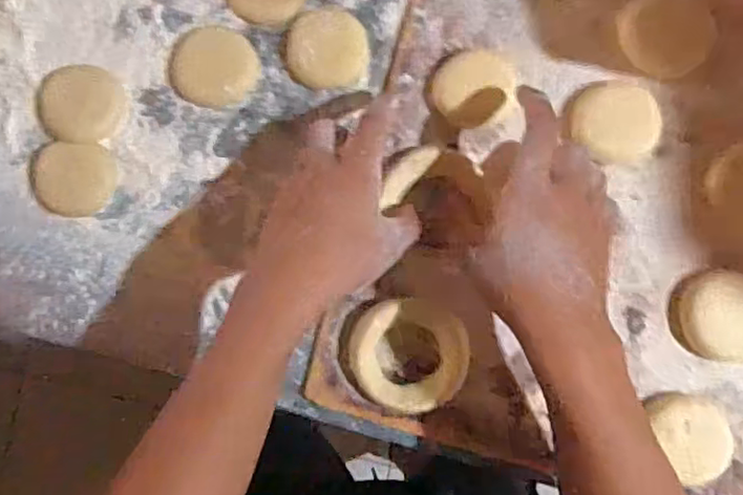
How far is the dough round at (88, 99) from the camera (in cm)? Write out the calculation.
Edges: (35, 104), (129, 104)
Actual size ≈ 6.9 cm
Size in the image = 129 − 35 = 94 px
Focal length ≈ 660 px
Depth = focal length × actual size / size in the image = 660 × 6.9 / 94 = 48.4 cm
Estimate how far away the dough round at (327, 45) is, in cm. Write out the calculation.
Edges: (283, 49), (370, 49)
Actual size ≈ 6.2 cm
Size in the image = 370 − 283 = 87 px
Depth = focal length × actual size / size in the image = 660 × 6.2 / 87 = 47.0 cm
